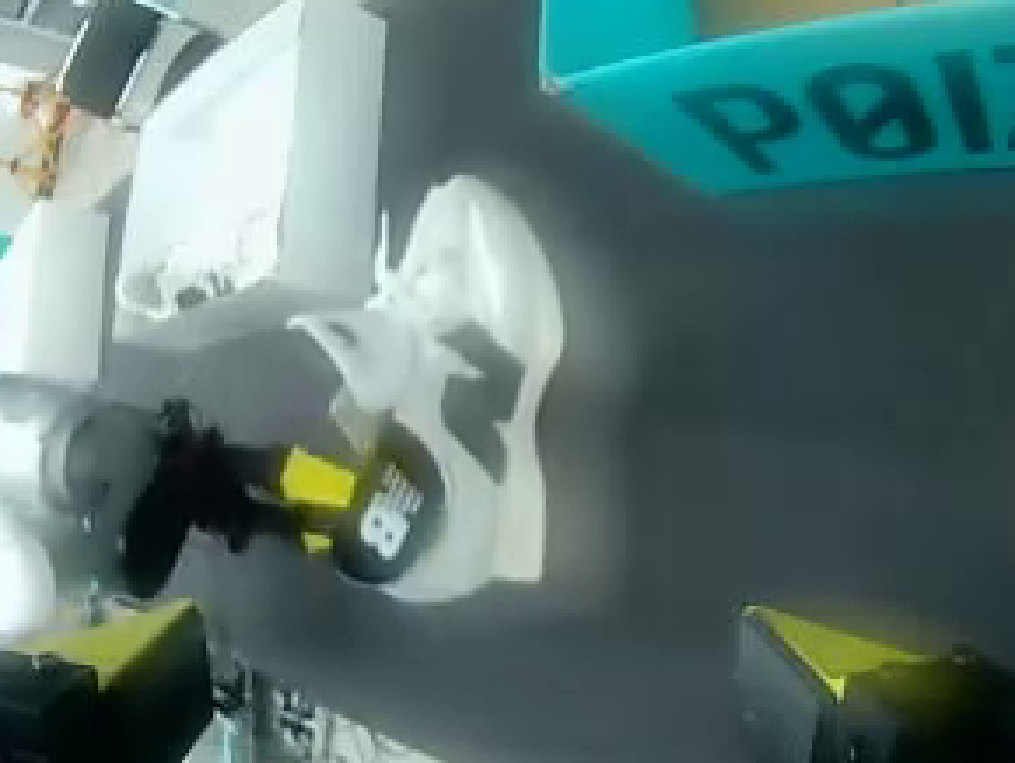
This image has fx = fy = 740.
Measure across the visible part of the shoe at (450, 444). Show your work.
True span ~ 25.5 cm
Edges: (413, 223), (475, 588)
Apparent span = sqrt((475 - 413)**2 + (588 - 223)**2) = 370 px
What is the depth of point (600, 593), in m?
0.444
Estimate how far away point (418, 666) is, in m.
0.543
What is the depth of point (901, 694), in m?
0.066
